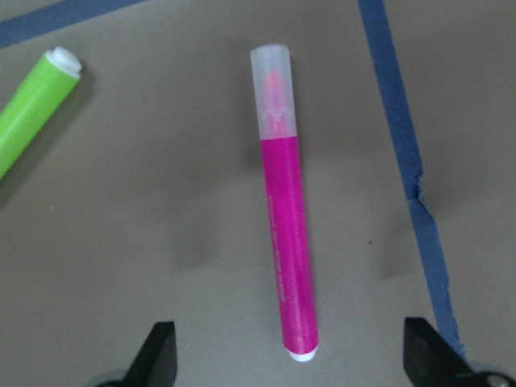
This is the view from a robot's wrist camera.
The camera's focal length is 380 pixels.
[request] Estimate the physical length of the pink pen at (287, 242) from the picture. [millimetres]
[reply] Along its longest axis, the pink pen at (287, 242) measures 132 mm.
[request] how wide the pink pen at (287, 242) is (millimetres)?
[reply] The pink pen at (287, 242) is approximately 15 mm in width.
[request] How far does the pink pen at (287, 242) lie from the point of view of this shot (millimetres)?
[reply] The pink pen at (287, 242) is at a depth of 156 mm.
